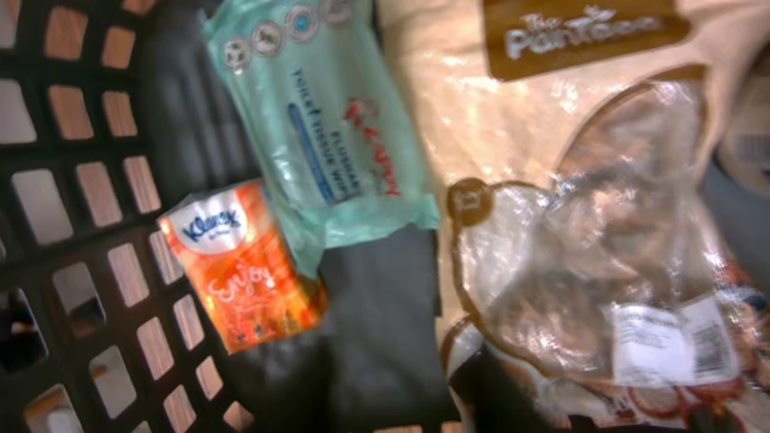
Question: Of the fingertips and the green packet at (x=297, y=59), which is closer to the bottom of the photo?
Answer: the fingertips

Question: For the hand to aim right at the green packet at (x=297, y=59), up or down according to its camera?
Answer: up

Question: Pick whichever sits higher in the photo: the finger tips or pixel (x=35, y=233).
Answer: pixel (x=35, y=233)

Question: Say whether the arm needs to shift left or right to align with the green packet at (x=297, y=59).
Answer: left

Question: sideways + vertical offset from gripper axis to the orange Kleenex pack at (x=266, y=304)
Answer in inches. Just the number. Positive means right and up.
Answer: (-2.2, -1.8)

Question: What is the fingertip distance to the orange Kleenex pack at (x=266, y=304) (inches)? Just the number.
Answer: 4.1

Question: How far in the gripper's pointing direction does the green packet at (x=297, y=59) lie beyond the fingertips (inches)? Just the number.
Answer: 3.9

